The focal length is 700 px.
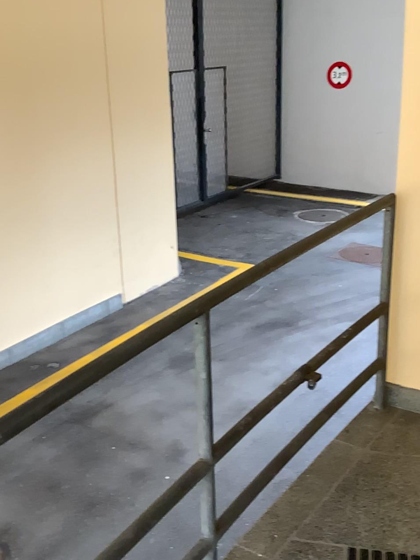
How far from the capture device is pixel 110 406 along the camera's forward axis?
4.95 meters

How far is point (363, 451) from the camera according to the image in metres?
2.76

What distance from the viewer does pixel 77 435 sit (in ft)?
14.9

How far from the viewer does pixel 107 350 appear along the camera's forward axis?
1.46 meters

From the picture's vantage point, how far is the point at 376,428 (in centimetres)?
295

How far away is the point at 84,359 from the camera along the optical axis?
1.38 meters

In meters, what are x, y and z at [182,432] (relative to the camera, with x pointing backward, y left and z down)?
(-4.63, 0.18, 1.00)

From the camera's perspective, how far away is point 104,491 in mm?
3990

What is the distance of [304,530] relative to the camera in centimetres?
232

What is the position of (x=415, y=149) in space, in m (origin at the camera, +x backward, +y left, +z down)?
(-2.72, -0.79, -0.50)

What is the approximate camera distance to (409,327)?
295 cm

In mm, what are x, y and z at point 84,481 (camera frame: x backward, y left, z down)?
(-4075, 733, 1173)
